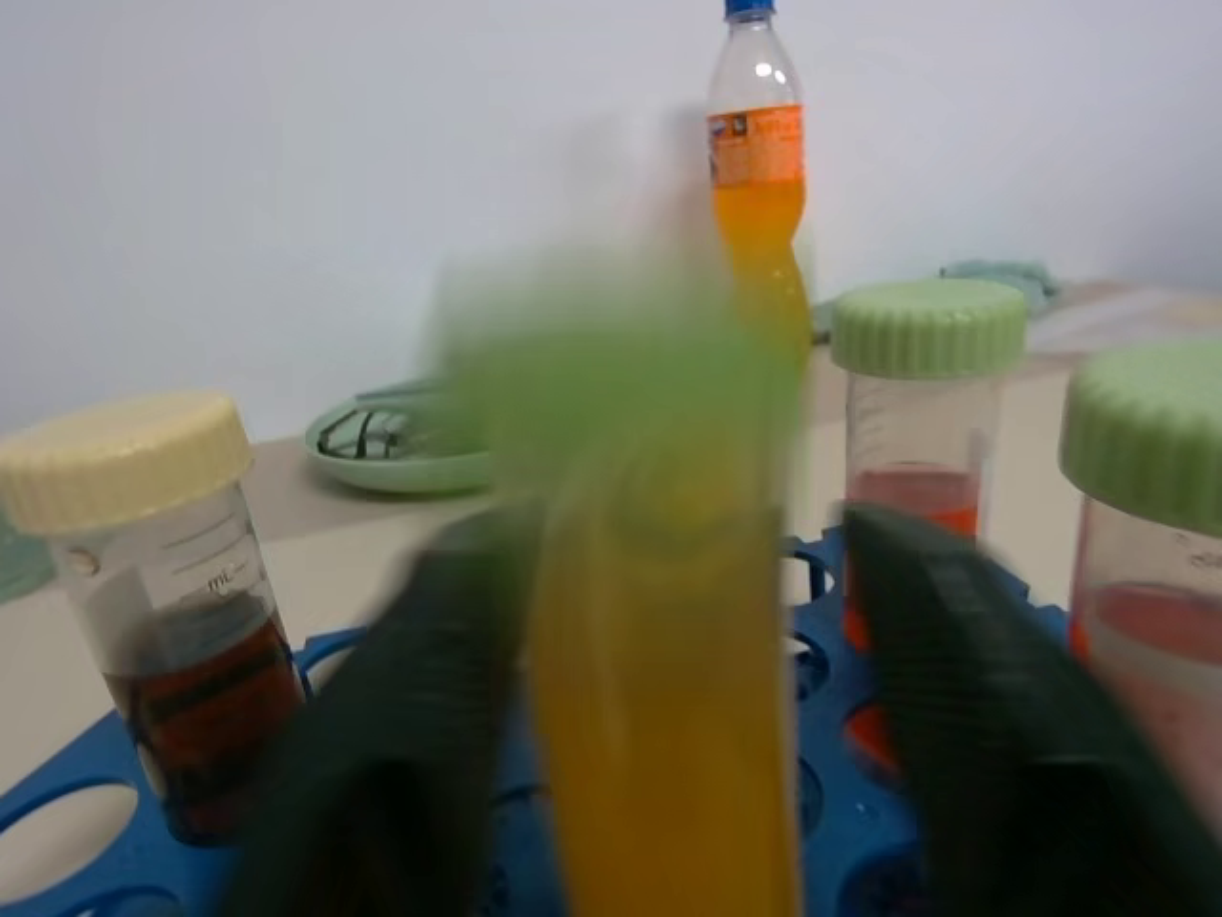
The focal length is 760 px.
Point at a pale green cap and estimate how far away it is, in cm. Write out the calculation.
Position in the image: (923, 329)
Edge pixels: (833, 329), (1024, 329)
Apparent span = 1024 - 833 = 191 px
True span: about 3.2 cm
Distance = focal length * true span / apparent span = 760 * 3.2 / 191 = 12.7 cm
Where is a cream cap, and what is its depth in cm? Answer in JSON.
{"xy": [104, 467], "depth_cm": 10.8}
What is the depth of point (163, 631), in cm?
11.9
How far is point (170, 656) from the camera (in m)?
0.121
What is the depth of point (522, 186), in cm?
52.2
